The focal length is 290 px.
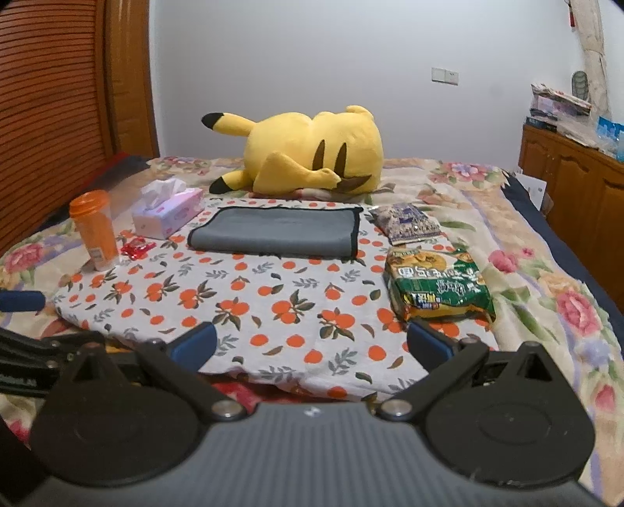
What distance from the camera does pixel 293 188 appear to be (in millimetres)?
723

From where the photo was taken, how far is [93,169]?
81.2 centimetres

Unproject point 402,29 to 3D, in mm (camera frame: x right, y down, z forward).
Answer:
(532, -1358, 1268)

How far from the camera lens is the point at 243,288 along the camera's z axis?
406 mm

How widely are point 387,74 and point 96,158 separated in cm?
158.8

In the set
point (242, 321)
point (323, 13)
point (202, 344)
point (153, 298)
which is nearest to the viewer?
point (202, 344)

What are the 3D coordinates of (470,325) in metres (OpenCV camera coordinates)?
(0.207, 0.091, 0.334)

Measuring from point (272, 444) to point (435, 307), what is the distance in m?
0.33

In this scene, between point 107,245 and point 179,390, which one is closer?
point 179,390

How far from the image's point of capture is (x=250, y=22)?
134.8 centimetres

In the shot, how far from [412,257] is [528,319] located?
0.21m

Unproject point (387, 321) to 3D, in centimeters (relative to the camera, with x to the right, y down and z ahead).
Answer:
(9.4, 8.2, 35.1)

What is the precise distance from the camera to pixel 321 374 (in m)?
0.28

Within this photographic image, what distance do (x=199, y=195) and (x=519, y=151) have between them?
1.96 meters

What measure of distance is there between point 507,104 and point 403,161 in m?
1.18

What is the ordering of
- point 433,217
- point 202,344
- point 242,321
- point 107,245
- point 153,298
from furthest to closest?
1. point 433,217
2. point 107,245
3. point 153,298
4. point 242,321
5. point 202,344

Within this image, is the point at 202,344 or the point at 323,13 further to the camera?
the point at 323,13

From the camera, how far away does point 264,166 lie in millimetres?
674

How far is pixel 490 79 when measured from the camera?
1306mm

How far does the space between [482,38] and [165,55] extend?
2141mm

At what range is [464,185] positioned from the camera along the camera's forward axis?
0.87 metres

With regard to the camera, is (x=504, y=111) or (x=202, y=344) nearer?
(x=202, y=344)

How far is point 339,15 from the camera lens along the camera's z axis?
127.8cm
